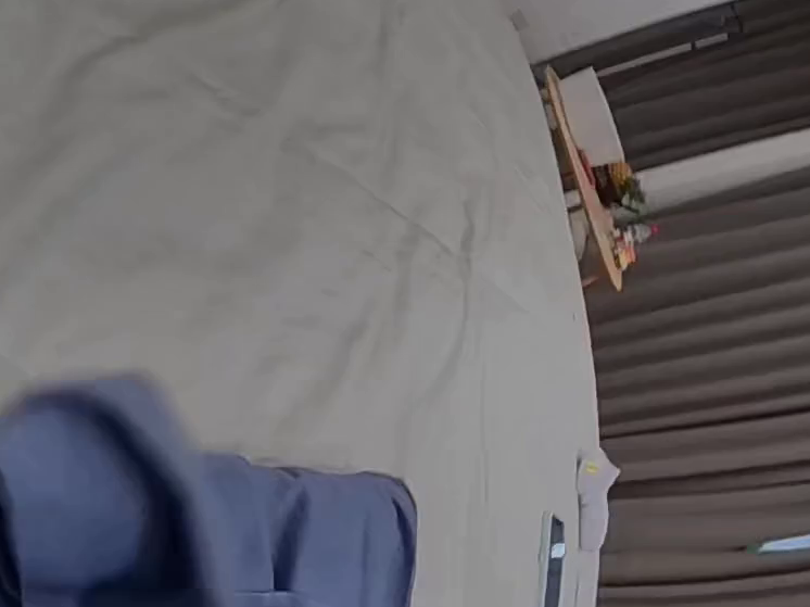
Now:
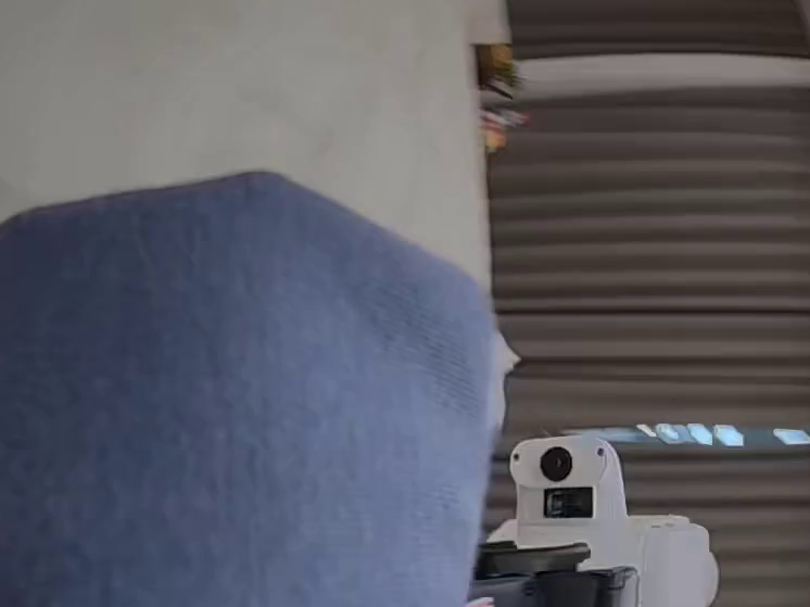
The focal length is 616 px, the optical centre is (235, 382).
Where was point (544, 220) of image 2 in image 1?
[707, 327]
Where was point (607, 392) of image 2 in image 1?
[794, 498]
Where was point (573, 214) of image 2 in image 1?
[730, 318]
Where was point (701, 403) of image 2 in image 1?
out of view
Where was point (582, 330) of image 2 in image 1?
[751, 437]
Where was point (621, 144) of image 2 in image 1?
[765, 237]
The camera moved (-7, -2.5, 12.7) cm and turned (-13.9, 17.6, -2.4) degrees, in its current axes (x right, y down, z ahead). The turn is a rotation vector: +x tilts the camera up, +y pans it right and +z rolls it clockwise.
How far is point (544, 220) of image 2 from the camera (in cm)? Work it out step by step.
In image 1: (707, 327)
Lens distortion: too large to triangulate
Depth ≈ 273.2 cm
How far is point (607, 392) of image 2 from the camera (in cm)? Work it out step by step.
In image 1: (794, 498)
Lens distortion: too large to triangulate
Depth ≈ 255.8 cm
